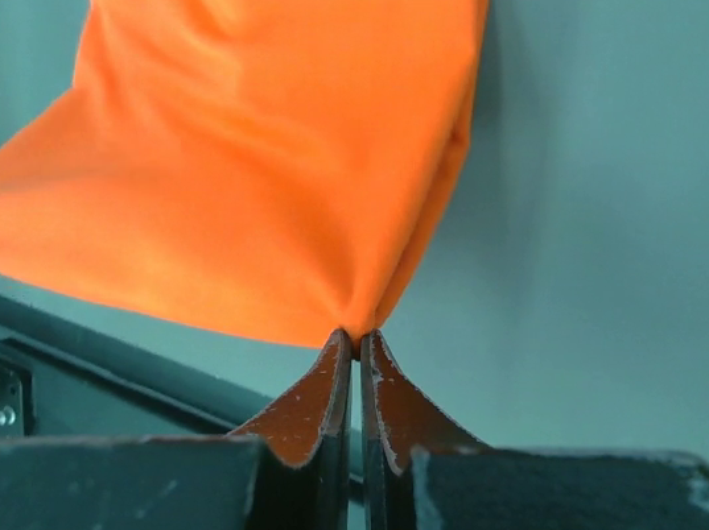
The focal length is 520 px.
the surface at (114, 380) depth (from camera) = 0.353 metres
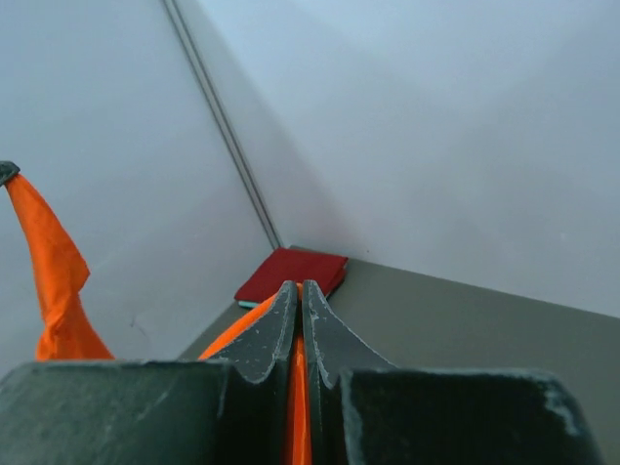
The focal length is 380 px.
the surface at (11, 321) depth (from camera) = 0.747 metres
